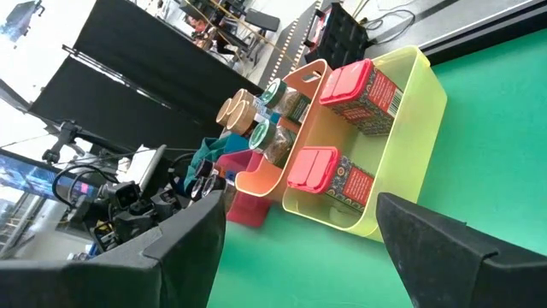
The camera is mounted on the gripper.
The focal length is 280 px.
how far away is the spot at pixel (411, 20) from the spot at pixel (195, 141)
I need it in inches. 71.4 in
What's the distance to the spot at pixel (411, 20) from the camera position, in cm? 180.7 cm
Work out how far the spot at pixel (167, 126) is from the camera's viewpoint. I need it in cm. 224.0 cm
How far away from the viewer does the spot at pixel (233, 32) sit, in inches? 185.9 in
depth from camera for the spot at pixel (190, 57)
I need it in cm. 218.8 cm
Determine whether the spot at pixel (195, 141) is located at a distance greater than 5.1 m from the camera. no
